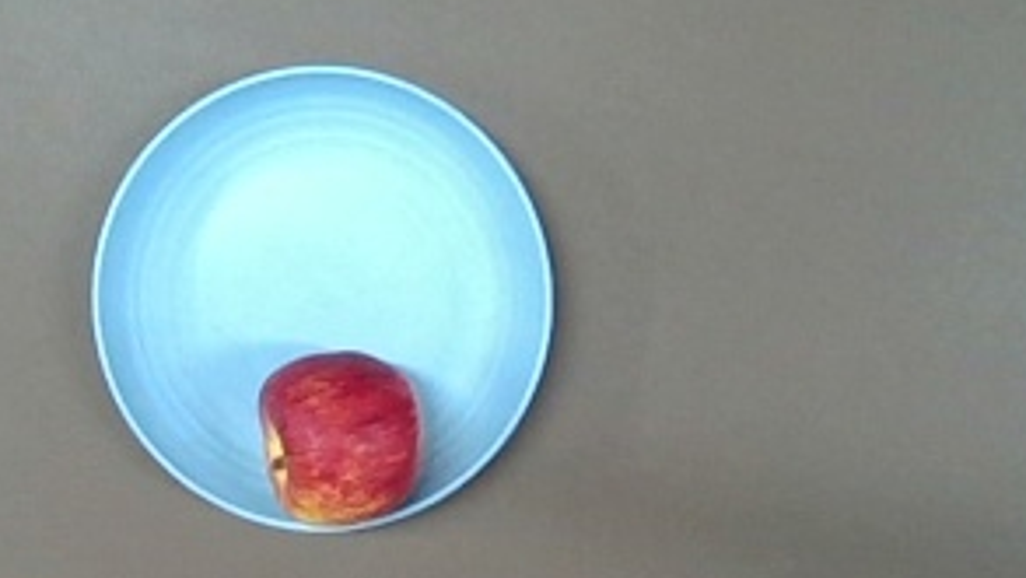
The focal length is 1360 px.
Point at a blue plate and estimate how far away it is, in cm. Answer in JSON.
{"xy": [323, 208], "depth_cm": 60.0}
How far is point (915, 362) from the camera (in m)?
0.591
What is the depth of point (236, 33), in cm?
59.8
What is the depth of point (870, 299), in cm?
59.0
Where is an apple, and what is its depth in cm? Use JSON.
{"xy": [337, 415], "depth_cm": 54.5}
